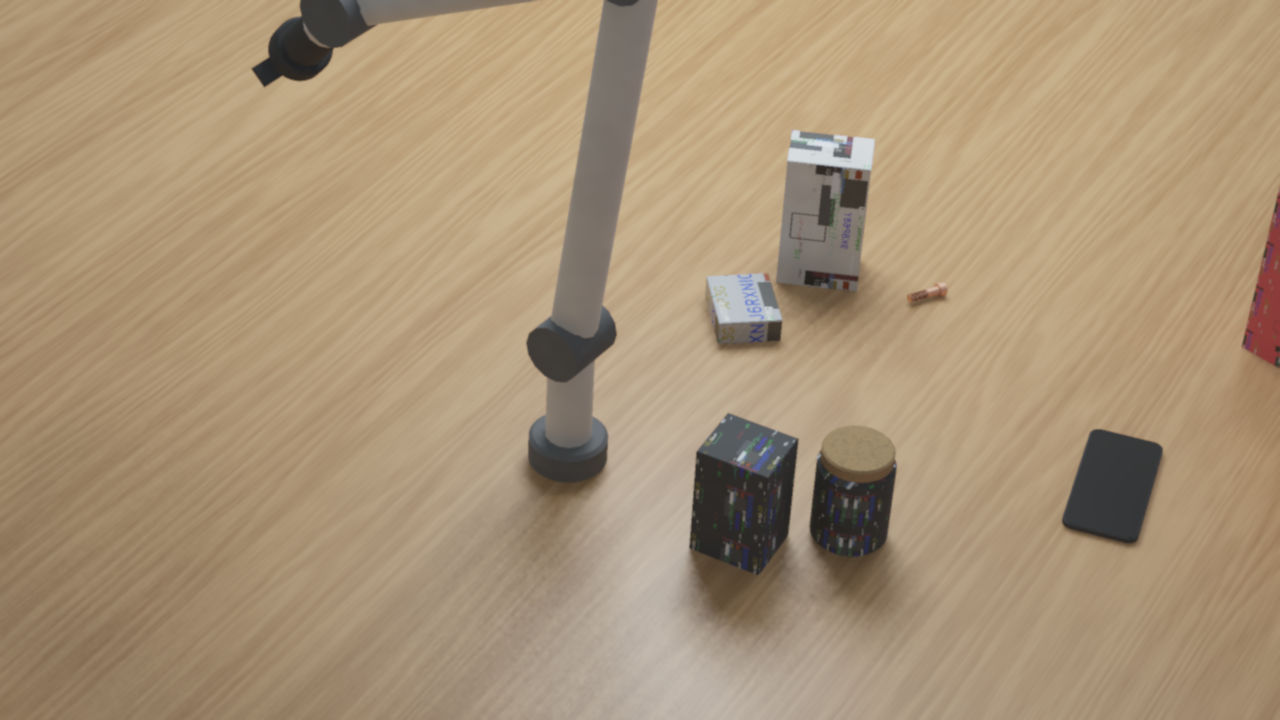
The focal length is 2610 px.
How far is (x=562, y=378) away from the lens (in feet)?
8.32

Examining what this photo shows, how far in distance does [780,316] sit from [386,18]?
0.64 metres

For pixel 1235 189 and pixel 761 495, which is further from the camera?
pixel 1235 189

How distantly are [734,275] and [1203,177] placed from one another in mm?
627

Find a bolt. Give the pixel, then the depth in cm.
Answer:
(930, 292), 287.5 cm

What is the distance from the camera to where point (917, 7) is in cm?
337.5

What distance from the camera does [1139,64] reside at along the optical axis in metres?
3.29

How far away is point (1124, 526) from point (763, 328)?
0.45m

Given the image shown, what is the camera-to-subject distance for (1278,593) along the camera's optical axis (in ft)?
8.32

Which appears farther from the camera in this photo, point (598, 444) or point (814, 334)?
point (814, 334)

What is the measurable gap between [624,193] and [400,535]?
633mm

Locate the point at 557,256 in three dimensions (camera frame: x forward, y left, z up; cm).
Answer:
(291.6, 9.2, 11.6)

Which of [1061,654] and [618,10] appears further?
[1061,654]

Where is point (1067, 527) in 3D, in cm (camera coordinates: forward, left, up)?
(259.4, -42.4, -16.6)

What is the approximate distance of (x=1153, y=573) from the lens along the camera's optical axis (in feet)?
8.37

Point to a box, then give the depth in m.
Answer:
(824, 210), 2.827 m

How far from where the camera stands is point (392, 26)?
3.28 meters

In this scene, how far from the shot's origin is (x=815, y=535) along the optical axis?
2552mm

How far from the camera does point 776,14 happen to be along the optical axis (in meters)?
3.35
